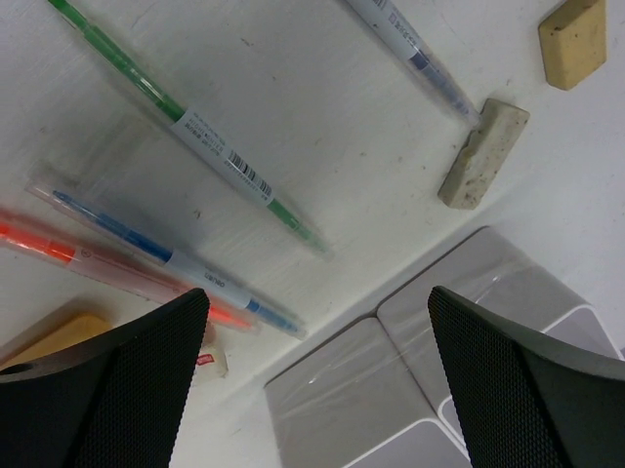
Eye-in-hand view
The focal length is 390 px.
### Need the farther of the green pen at (220,156) and the spot at pixel (499,225) from the camera.
A: the spot at pixel (499,225)
B: the green pen at (220,156)
A

### From this vantage point, how far off is the grey pen at (415,58)?
A: 31.4 cm
B: 14.6 cm
B

### Q: distance between the spot at pixel (235,136) and the green pen at (220,156)?
0.9 cm

### The blue pen at (194,271) is how far from the camera?
A: 16.5 cm
B: 69.3 cm
C: 33.8 cm
D: 8.0 cm
A

### Need depth of the spot at pixel (281,167) from the camera.
A: 15.8 cm
B: 8.8 cm
A

